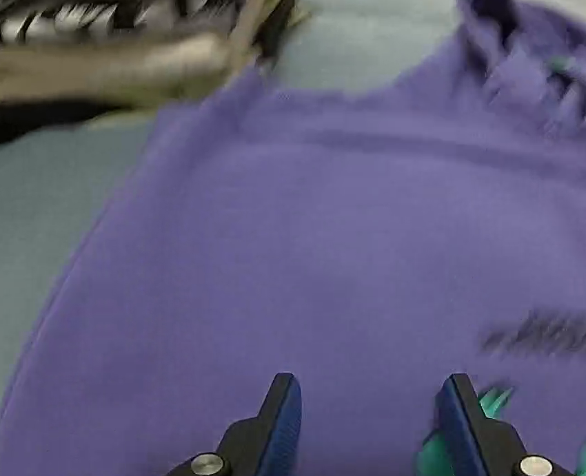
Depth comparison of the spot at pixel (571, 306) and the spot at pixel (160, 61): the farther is the spot at pixel (160, 61).
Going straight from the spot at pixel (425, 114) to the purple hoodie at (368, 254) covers 0.14 meters.
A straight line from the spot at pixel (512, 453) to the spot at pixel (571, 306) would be 0.09 meters long.
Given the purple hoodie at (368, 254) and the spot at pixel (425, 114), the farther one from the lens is the spot at pixel (425, 114).
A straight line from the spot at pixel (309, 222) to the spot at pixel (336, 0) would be 0.41 meters long.
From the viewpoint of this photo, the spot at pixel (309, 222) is 0.18 meters away.
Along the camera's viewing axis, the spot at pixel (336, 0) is 0.47 meters out.
